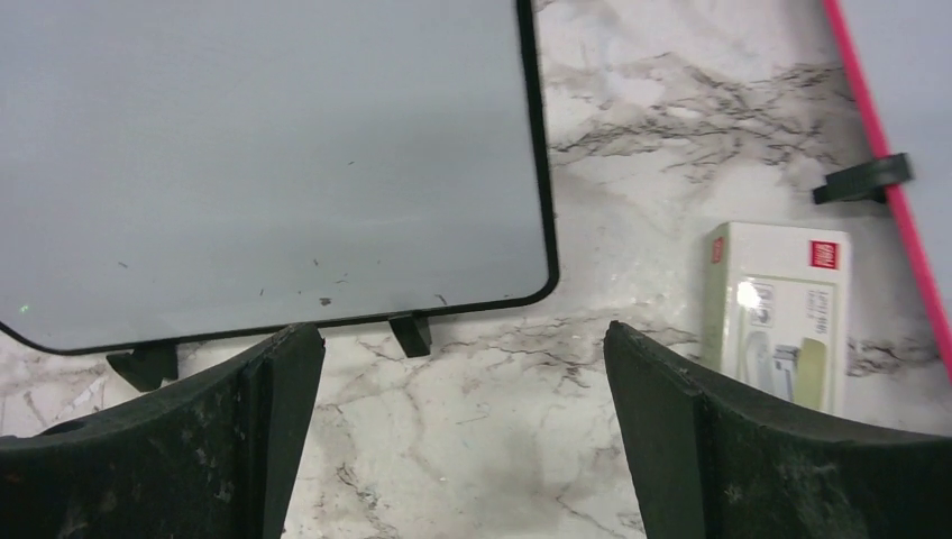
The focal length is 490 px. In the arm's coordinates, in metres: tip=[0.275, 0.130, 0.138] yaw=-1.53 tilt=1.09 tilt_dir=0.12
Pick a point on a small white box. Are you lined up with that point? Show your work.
Small white box: at (778, 266)
Going straight down, the gripper lands at: (504, 354)
Offset right in the picture ~ 0.132 m
Offset up in the picture ~ 0.036 m
Picture right, in the arm's axes = (cos(yaw), sin(yaw)) = (cos(-1.53), sin(-1.53)) = (0.041, -0.999)
Picture up, in the arm's axes = (-sin(yaw), cos(yaw)) = (0.999, 0.041)
Move = offset right * picture right + offset up * picture up = 0.132 * (0.041, -0.999) + 0.036 * (0.999, 0.041) = (0.041, -0.130) m
New position = tip + move = (0.275, 0.130) + (0.041, -0.130) = (0.316, 0.000) m
Distance to move = sqrt(0.041**2 + (-0.130)**2) = 0.136 m
Lined up (within 0.02 m)? 0.136 >= 0.02, so no
